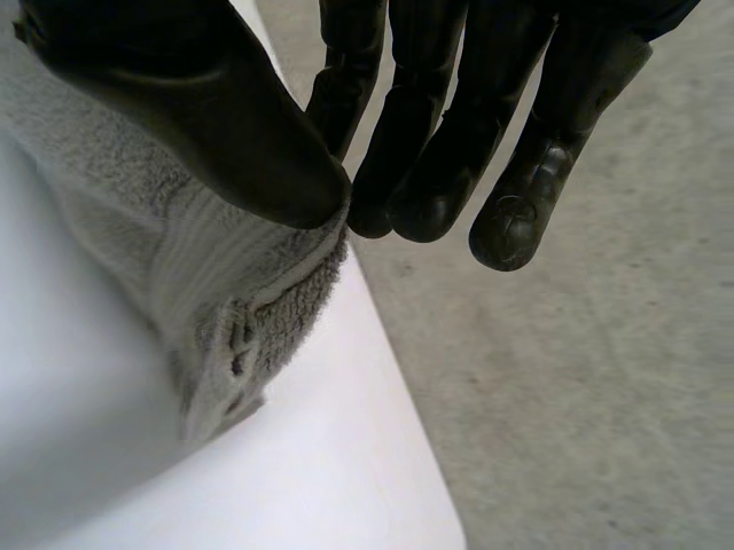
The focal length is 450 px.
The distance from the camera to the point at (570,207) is 61 cm.
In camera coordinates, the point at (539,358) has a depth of 63 cm.
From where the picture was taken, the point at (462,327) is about 69 cm away.
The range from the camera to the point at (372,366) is 67 cm.
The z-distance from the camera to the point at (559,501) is 62 cm.
